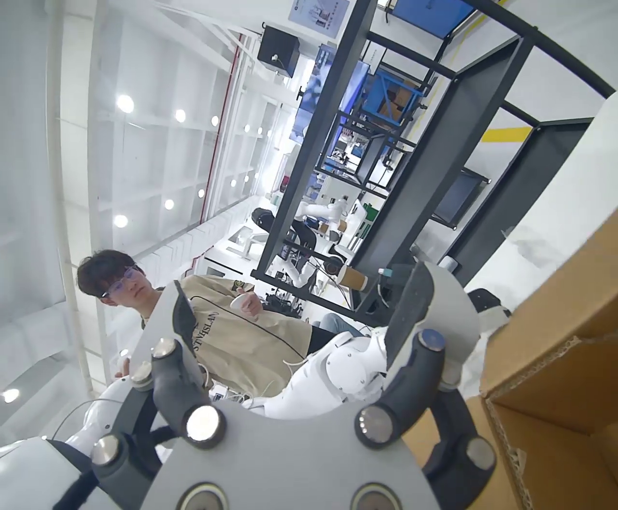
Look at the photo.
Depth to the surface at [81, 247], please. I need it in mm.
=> approximately 3274 mm
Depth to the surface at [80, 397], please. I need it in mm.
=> approximately 4116 mm
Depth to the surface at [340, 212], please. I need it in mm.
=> approximately 1600 mm
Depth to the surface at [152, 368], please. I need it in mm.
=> approximately 73 mm
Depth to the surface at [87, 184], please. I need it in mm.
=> approximately 2908 mm
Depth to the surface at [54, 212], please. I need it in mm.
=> approximately 2925 mm
